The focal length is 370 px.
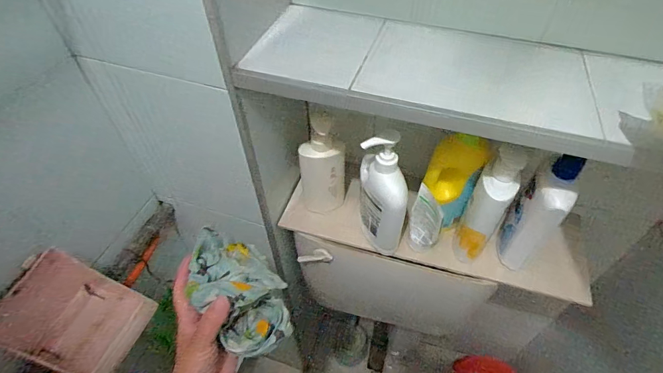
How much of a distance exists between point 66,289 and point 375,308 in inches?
36.50

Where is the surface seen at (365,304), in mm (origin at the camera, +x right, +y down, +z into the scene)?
(125, 418, 1297)

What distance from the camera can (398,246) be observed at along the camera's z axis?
2.323 ft

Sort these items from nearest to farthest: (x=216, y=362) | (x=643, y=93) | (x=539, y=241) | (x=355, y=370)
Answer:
(x=216, y=362) → (x=643, y=93) → (x=539, y=241) → (x=355, y=370)

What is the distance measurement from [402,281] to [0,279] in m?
1.06

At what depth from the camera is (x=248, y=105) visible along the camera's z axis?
540mm

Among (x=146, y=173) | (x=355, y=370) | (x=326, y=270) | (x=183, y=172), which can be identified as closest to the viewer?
(x=146, y=173)

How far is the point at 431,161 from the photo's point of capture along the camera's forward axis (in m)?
0.62

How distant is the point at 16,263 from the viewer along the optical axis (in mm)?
528

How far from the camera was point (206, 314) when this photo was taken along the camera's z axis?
361 millimetres

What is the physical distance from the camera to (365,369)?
4.619ft

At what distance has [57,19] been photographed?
524 millimetres

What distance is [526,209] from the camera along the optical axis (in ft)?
1.89

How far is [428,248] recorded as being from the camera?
69.7cm

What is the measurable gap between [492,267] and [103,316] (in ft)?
2.23

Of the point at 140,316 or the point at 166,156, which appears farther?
the point at 166,156

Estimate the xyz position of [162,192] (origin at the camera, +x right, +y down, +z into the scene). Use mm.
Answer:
(-344, 13, 799)

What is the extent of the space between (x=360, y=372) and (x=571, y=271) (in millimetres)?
989

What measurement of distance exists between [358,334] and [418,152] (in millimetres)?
1003

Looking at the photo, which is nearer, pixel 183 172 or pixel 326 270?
pixel 183 172

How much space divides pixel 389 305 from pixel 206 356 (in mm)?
1020

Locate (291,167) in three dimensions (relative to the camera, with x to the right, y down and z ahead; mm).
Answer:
(-70, -34, 682)

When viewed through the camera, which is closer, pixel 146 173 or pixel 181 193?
pixel 146 173
